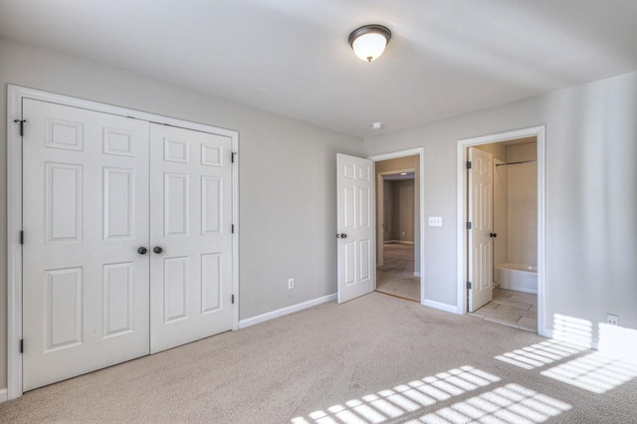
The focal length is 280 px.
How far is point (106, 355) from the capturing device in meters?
2.27

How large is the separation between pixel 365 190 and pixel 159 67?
2.96 m

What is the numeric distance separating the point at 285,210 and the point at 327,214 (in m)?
0.76

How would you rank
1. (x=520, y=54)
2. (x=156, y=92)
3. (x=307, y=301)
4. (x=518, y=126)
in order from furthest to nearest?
(x=307, y=301) → (x=518, y=126) → (x=156, y=92) → (x=520, y=54)

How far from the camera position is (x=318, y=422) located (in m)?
1.67

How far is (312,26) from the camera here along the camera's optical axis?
5.86 feet

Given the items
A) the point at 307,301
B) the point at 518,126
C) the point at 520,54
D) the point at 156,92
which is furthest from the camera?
the point at 307,301

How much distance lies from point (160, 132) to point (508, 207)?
5.34 metres

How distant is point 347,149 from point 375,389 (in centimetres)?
318

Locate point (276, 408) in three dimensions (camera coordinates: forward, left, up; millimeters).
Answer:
(1792, 273, -1267)

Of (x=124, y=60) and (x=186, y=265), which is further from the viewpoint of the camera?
(x=186, y=265)

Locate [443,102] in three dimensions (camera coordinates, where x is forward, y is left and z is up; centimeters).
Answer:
(299, -134, 118)

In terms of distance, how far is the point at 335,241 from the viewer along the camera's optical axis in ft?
13.4

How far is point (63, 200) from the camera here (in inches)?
82.5

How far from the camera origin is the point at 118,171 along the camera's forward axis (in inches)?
91.4

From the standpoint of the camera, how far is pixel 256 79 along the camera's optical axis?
8.18ft

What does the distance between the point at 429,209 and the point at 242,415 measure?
3114 mm

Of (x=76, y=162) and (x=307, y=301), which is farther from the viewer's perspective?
(x=307, y=301)

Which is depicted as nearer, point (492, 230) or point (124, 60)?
point (124, 60)

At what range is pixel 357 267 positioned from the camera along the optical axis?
414cm

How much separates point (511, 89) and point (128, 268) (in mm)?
3880

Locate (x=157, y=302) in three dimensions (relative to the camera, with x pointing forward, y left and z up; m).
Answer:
(2.52, 1.46, -0.82)

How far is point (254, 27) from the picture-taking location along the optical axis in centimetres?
180
